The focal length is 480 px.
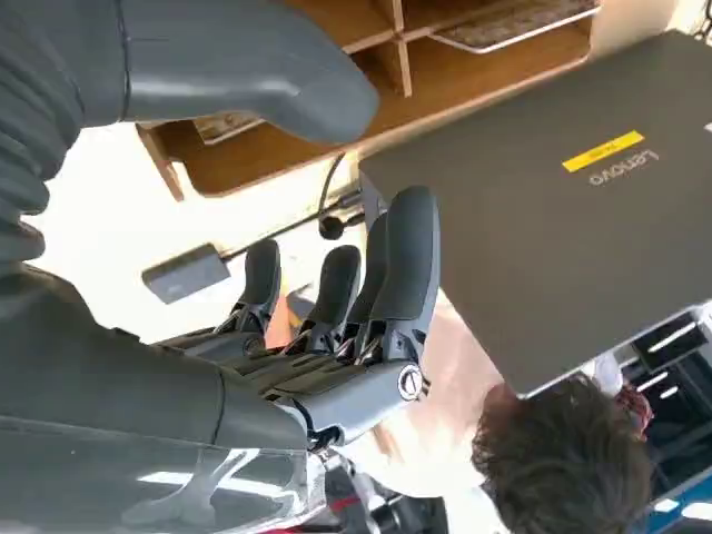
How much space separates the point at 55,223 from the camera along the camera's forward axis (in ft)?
1.168

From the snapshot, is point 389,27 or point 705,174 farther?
point 705,174

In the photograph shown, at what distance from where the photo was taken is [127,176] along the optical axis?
0.353 m

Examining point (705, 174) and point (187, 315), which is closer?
point (705, 174)

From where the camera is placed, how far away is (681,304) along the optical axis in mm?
293

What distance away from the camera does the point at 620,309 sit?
298 mm

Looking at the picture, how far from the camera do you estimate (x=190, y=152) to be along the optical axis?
0.671 feet

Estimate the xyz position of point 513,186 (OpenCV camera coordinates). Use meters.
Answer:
(0.125, -0.064, 0.378)

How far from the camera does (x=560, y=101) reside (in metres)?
0.428

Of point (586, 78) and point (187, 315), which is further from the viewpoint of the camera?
point (187, 315)

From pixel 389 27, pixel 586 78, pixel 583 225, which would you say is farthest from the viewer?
pixel 586 78

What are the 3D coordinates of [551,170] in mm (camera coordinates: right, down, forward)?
(156, -77, 379)

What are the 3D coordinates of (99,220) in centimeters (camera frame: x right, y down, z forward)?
(-19.8, -3.6, 37.9)

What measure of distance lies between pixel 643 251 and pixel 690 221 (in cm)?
4.2

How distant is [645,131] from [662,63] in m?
0.100

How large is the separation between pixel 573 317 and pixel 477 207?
0.116 meters

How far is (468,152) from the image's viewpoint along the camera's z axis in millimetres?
413

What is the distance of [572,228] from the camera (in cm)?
34.1

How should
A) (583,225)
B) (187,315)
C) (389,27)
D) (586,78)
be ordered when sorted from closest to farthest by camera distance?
(389,27) < (583,225) < (586,78) < (187,315)

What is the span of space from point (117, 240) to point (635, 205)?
410mm

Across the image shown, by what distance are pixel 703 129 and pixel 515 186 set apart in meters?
0.158

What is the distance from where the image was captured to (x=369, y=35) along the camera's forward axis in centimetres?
18.8

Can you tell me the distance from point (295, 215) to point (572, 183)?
0.916ft
